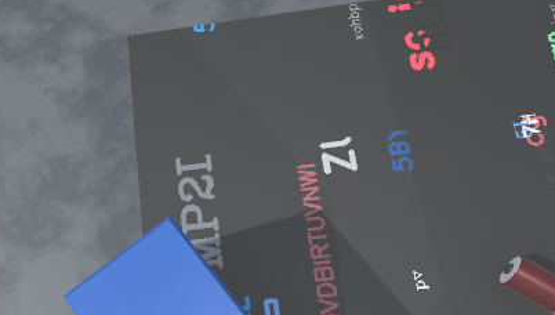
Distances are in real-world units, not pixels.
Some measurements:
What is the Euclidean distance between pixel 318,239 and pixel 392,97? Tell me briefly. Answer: That's roughly 3.1 in.
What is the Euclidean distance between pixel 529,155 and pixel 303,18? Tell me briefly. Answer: That's roughly 4.9 in.
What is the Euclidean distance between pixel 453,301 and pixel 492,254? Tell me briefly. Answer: That's roughly 1.1 in.
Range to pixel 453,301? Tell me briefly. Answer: It's roughly 9.6 in from the lens.
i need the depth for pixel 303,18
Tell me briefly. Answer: It's roughly 11.3 in from the lens.
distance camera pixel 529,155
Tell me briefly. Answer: Roughly 10.6 in from the viewpoint.
